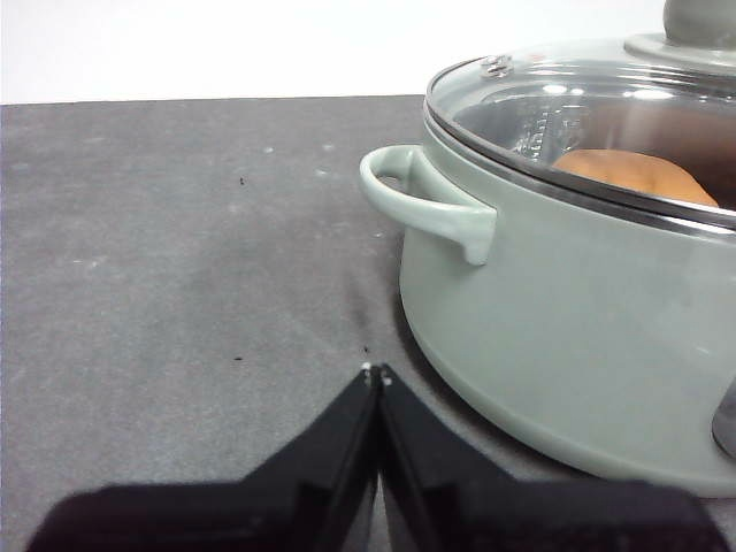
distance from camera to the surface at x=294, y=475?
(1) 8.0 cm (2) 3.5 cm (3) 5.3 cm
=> (1)
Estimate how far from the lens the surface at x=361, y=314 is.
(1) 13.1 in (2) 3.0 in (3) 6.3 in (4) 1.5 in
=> (1)
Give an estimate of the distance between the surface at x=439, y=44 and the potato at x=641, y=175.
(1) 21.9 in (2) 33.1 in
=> (1)
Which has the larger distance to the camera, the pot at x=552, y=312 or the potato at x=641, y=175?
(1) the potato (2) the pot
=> (1)
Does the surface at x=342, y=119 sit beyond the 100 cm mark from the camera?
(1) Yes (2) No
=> (2)
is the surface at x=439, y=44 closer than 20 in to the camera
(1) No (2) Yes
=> (1)
